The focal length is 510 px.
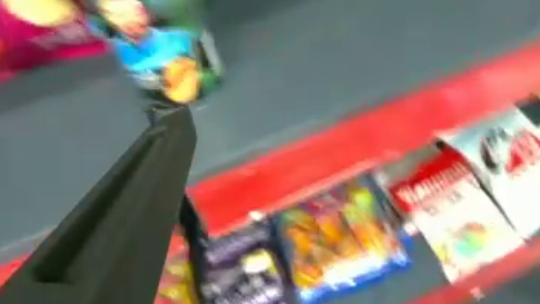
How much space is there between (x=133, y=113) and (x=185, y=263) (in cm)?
39.5

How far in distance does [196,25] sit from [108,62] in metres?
0.129

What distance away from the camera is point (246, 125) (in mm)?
364

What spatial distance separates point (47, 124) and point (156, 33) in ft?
0.452

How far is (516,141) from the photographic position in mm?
732

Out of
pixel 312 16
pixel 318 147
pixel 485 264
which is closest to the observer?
pixel 318 147

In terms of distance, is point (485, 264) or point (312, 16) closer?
point (312, 16)

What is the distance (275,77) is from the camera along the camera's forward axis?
391 millimetres

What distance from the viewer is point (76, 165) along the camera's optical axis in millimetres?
384

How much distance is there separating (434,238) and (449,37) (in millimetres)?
398

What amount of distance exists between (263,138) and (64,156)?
0.490ft

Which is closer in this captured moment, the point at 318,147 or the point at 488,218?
the point at 318,147

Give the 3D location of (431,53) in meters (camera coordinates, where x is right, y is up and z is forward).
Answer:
(0.121, 0.074, 0.366)

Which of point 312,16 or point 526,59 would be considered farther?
point 312,16

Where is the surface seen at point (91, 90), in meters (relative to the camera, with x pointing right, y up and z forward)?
(-0.141, 0.050, 0.437)

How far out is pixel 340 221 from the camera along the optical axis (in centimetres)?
72.5

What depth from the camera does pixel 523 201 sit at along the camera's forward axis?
699 mm

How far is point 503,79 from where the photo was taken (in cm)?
35.6

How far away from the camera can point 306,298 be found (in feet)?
2.224

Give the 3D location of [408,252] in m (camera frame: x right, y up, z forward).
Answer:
(0.199, -0.144, 0.703)

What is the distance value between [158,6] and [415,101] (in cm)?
18.0

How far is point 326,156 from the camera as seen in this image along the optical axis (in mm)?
349

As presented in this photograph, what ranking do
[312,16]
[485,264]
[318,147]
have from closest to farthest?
[318,147], [312,16], [485,264]
